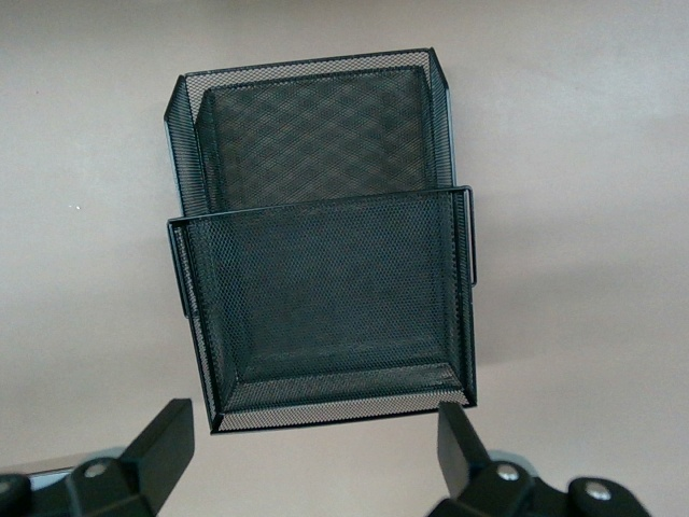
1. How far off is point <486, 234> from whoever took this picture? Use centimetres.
49.8 centimetres
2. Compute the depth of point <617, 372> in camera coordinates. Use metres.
0.533 metres
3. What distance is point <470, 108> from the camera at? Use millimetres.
471 millimetres
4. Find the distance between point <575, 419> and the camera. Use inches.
21.5 inches
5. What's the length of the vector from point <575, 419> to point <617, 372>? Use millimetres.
82 millimetres
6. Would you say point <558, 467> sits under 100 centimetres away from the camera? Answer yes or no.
yes
